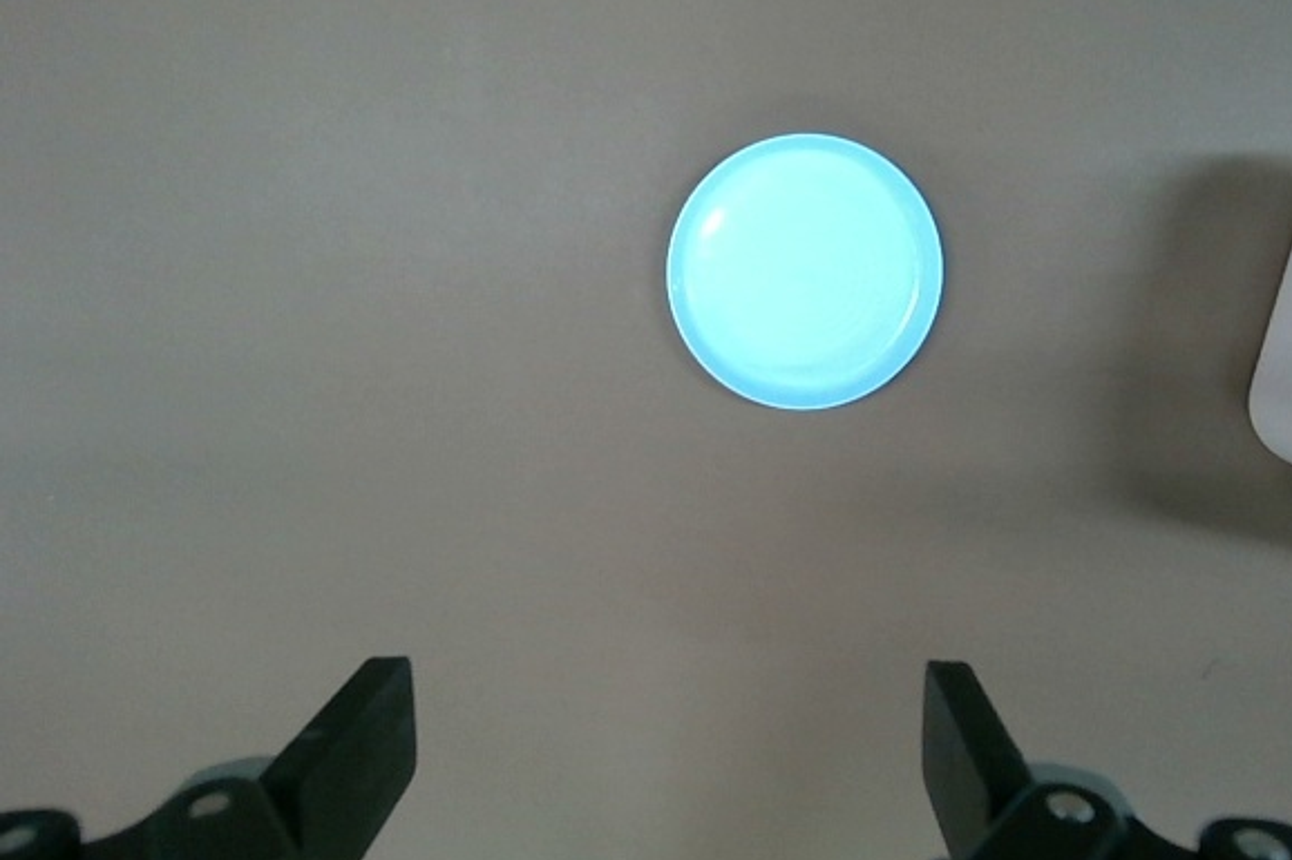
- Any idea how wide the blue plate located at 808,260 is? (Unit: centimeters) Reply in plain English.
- The width of the blue plate located at 808,260 is 18.6 centimetres.
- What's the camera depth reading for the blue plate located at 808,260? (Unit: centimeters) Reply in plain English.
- Relative to the camera, the blue plate located at 808,260 sits at a depth of 59.8 centimetres.
